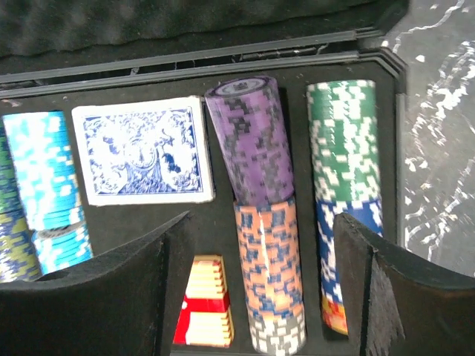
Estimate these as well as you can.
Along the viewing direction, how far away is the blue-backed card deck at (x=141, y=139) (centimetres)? The camera is 20.4 cm from the blue-backed card deck at (x=141, y=139).
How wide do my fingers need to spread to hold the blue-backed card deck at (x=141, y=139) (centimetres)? Around 6.5 cm, I'd say.
